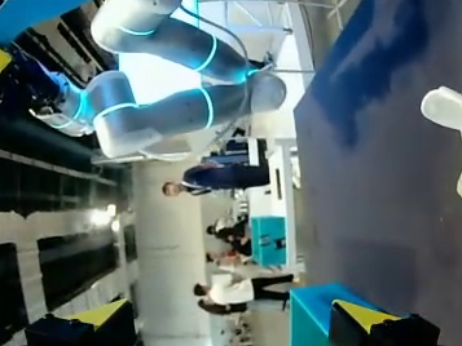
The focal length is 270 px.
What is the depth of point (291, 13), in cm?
262.5
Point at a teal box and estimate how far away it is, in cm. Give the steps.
Location: (268, 230)
Opposite edges: (269, 217), (269, 265)
Apparent span = 265 - 217 = 48 px
Physical span ≈ 28.2 cm
Depth = focal length * physical span / apparent span = 270 * 28.2 / 48 = 158.6 cm
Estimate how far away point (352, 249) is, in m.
0.615
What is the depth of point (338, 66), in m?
0.596
